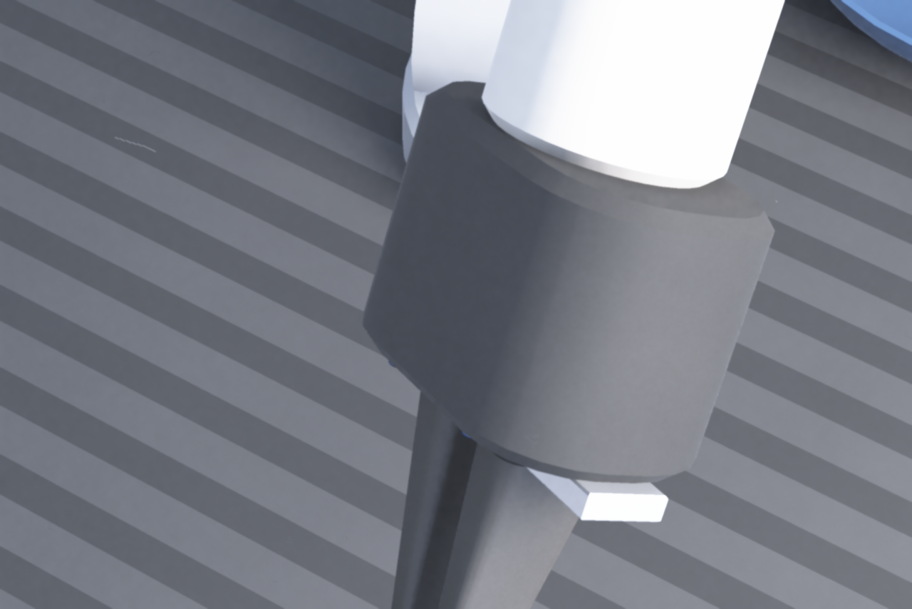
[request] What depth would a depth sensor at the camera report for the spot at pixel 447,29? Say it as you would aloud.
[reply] twenty-eight inches
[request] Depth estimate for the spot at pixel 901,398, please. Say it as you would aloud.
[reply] thirty inches
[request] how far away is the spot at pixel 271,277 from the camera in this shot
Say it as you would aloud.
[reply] thirty-one inches
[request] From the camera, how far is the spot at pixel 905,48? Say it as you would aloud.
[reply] thirty-one inches
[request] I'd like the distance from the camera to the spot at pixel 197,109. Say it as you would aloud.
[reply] thirty-two inches
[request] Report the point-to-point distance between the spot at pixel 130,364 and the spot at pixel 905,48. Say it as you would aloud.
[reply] twelve inches
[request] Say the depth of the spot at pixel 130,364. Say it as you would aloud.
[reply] thirty inches
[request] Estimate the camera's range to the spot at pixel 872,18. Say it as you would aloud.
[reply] thirty-one inches
